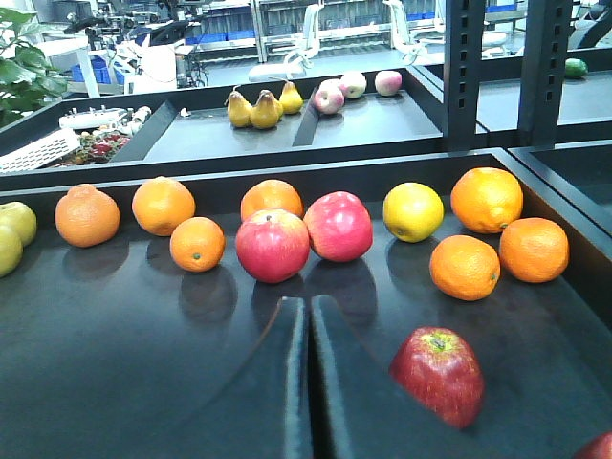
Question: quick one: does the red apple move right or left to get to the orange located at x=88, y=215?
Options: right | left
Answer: left

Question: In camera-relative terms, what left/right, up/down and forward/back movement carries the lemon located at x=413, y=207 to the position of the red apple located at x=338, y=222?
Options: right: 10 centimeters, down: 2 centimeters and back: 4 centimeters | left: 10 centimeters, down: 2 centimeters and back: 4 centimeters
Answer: left: 10 centimeters, down: 2 centimeters and back: 4 centimeters

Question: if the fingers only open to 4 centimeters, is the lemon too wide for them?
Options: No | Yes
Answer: Yes

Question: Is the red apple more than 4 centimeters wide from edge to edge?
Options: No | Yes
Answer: Yes

